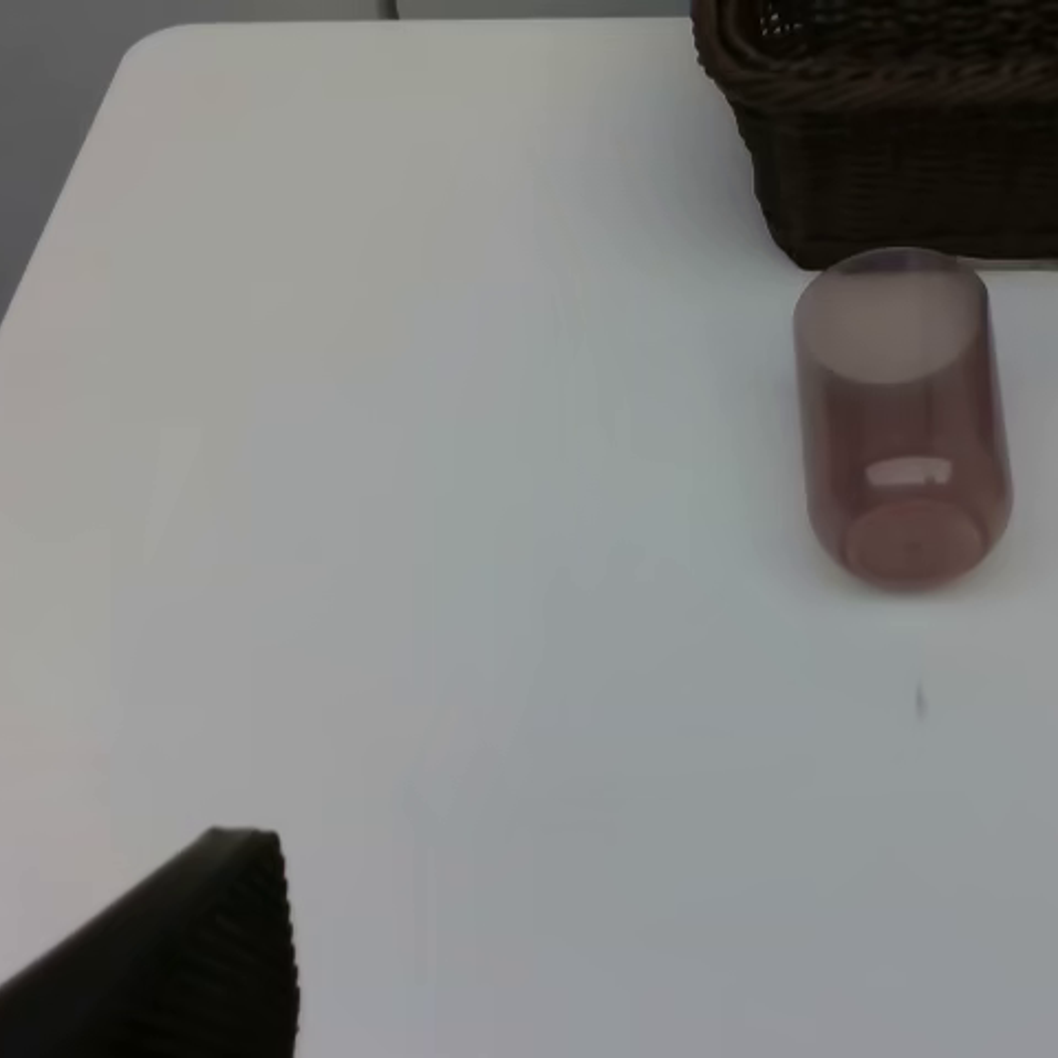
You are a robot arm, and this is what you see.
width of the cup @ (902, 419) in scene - 2.4 inches
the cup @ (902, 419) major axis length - 4.4 inches
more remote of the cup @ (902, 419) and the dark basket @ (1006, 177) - the dark basket
